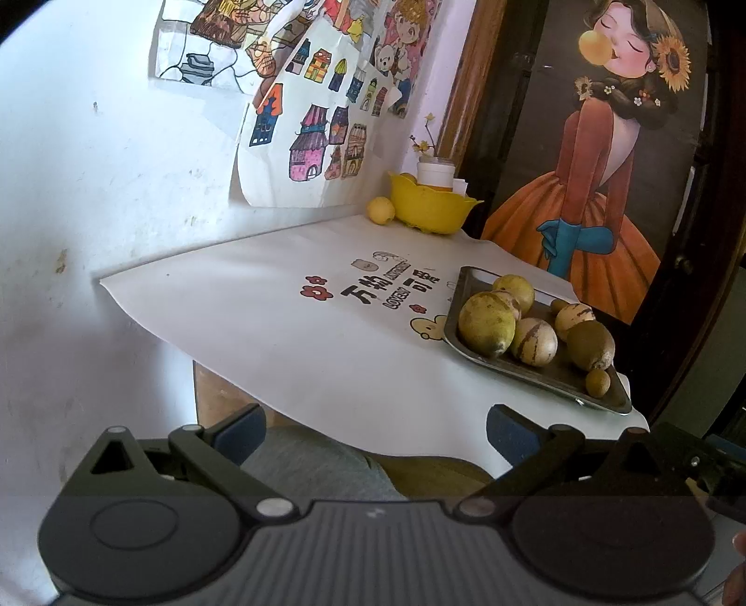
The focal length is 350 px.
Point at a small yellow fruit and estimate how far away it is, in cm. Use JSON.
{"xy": [382, 211], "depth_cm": 64.7}
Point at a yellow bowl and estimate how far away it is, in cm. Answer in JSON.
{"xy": [433, 211], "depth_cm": 66.7}
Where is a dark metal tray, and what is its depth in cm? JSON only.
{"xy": [480, 278], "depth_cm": 51.5}
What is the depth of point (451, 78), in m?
0.693
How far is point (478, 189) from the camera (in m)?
0.975
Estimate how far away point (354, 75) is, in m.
0.432
